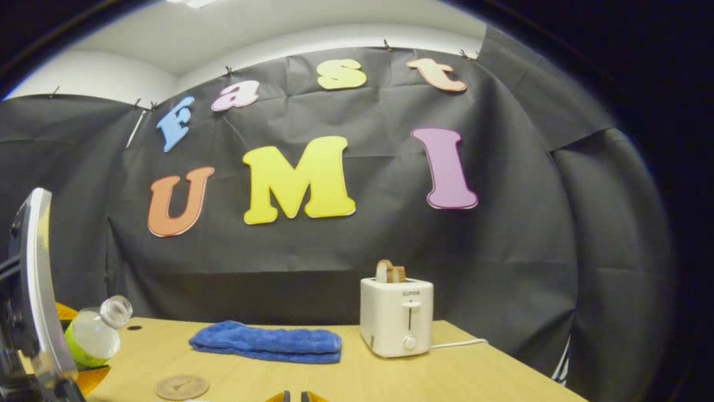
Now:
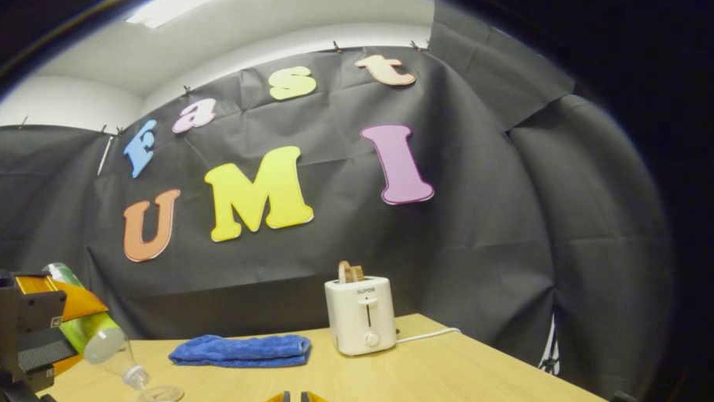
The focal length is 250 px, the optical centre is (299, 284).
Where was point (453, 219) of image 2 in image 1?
[490, 231]
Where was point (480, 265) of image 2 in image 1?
[511, 280]
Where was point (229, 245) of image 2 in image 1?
[263, 229]
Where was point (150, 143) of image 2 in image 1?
[186, 119]
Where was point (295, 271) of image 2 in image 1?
[330, 264]
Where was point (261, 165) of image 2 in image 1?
[305, 152]
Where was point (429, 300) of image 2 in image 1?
[458, 309]
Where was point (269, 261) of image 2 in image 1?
[303, 250]
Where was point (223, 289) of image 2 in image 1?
[251, 274]
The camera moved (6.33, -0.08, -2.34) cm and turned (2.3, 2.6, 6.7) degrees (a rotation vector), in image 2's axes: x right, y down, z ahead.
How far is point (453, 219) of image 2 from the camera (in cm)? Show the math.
Same point in image 1: (490, 231)
Lens distortion: too large to triangulate
Estimated depth: about 61.1 cm
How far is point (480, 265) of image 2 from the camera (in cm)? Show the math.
Same point in image 1: (511, 280)
Lens distortion: too large to triangulate
Estimated depth: about 59.3 cm
